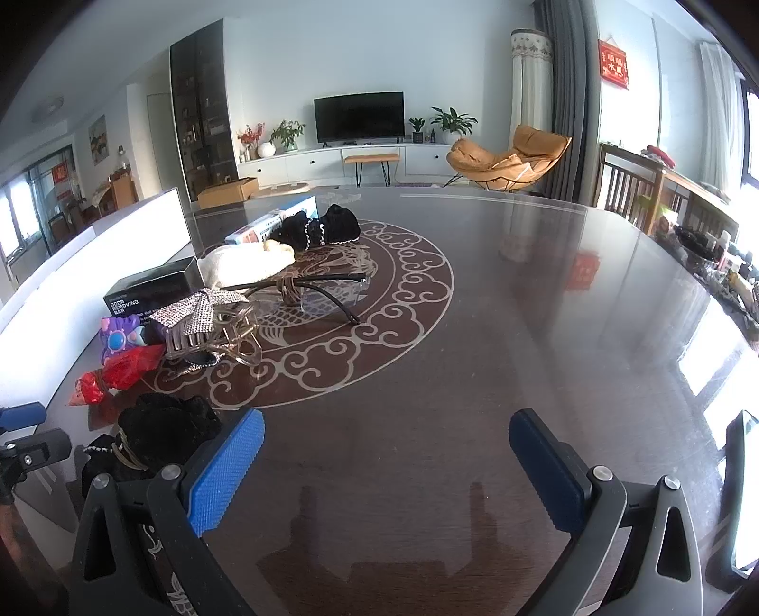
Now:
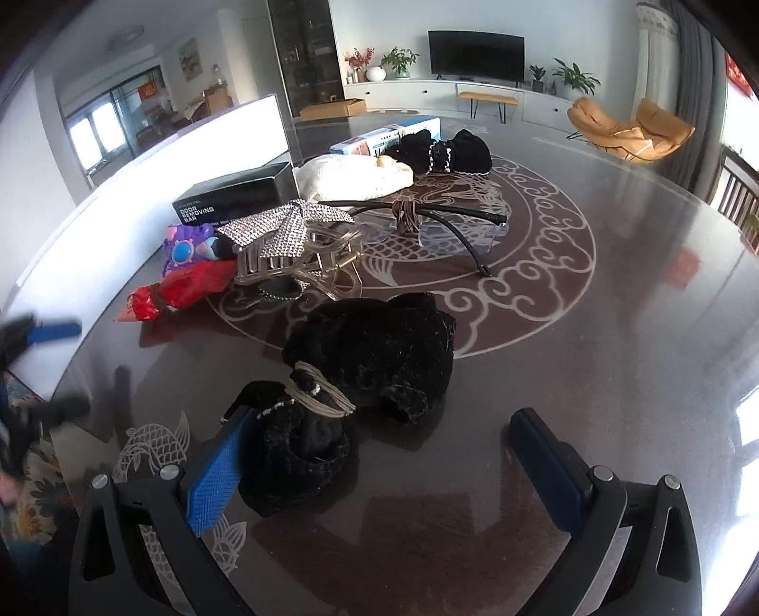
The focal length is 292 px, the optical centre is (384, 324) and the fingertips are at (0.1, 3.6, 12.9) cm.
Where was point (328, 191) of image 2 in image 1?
[226, 278]
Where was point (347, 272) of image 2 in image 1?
[248, 341]
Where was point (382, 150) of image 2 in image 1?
[267, 235]
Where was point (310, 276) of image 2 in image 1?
[221, 347]
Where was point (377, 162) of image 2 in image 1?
[264, 247]
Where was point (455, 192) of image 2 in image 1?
[330, 261]
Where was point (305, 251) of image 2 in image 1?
[215, 328]
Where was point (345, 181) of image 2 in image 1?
[239, 268]
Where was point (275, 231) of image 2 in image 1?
[191, 314]
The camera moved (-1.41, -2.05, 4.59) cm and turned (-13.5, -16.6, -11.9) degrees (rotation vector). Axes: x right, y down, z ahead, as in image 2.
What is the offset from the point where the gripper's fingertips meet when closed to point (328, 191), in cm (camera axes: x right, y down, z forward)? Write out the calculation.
Match in image 1: (226, 278)
Lens distortion: too large to triangulate
Depth by eye: about 20.5 cm
Right of the camera: about -4.3 cm
Down from the camera: about -10.3 cm
From the fingertips = (right, down, depth) - fingertips = (-4.3, -10.3, 20.5) - (0.1, 3.6, 12.9) = (-4.4, -13.9, 7.6) cm
Between the fingers? no
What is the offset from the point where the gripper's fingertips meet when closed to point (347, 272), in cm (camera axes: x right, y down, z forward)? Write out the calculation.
Match in image 1: (248, 341)
Lens distortion: small
Corrected for the turn = (248, 341) rotated by (13.5, 16.6, 11.9) degrees = (345, 255)
Shift in y = 255 - 272 = -17 px
Pixels from centre = 255 - 324 = -69 px
Depth = (focal length * move down - pixels from centre * move ahead) / shift = (292 * (-2.05) - (-69) * 4.59) / (-17) = (-598.6 - (-316.71)) / (-17) = -281.89 / (-17) = 16.6 cm
Right of the camera = (x - centre x) * depth / focal length = (347 - 384) * 16.6 / 292 = -2.1 cm
Down from the camera = (y - centre y) * depth / focal length = (272 - 324) * 16.6 / 292 = -3.0 cm
From the fingertips = (right, down, depth) - fingertips = (-2.1, -3.0, 16.6) - (0.1, 3.6, 12.9) = (-2.2, -6.6, 3.7) cm
Between the fingers? no
